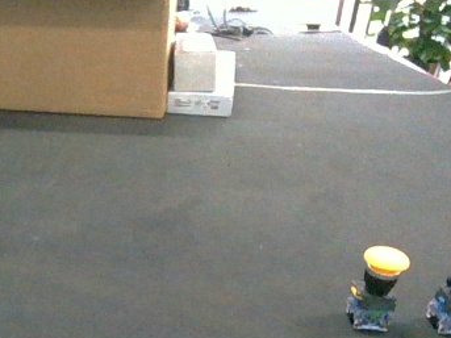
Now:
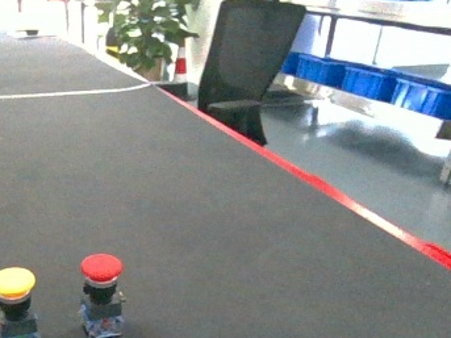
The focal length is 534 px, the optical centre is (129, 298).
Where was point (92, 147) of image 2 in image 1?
[402, 148]
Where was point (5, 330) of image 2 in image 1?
[366, 303]
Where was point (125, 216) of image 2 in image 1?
out of view
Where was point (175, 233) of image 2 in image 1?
out of view
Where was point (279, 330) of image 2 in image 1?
out of view
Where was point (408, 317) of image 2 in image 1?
out of view
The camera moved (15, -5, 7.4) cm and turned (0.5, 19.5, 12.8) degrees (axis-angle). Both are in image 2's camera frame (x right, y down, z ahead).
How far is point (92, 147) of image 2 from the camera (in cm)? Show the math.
In image 1: (402, 148)
Lens distortion: small
With the camera's turn undone = (402, 148) rotated by (-0.5, -19.5, -12.8) degrees = (167, 134)
Disparity in x = 167 - 92 = 75 px
Pixels from centre = 167 - 129 = 38 px
Depth = (focal length · move right - pixels from centre · move ahead) / disparity = (534 · 15 - 38 · 7.4) / 75 = (8010 - 281.2) / 75 = 7728.8 / 75 = 103.1 cm
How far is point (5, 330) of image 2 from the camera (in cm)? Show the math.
In image 1: (366, 303)
Lens distortion: small
With the camera's turn undone = (366, 303) rotated by (-0.5, -19.5, -12.8) degrees = (168, 278)
Disparity in x = 168 - 5 = 163 px
Pixels from centre = 168 - 129 = 39 px
Depth = (focal length · move right - pixels from centre · move ahead) / disparity = (534 · 15 - 39 · 7.4) / 163 = (8010 - 288.6) / 163 = 7721.4 / 163 = 47.4 cm
